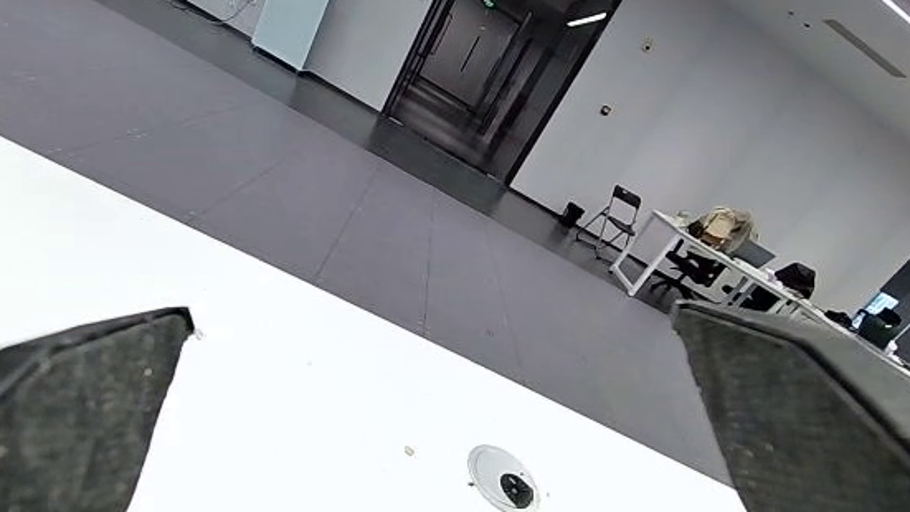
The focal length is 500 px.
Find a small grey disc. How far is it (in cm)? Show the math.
Position in the image: (501, 478)
Endpoints: (473, 450), (535, 511)
Size in the image = √((535 - 473)² + (511 - 450)²) = 87 px
Physical size ≈ 6.1 cm
Depth = focal length · physical size / size in the image = 500 · 6.1 / 87 = 35.1 cm
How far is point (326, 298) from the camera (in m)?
0.440
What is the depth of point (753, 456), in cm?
7.3
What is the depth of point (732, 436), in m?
0.078
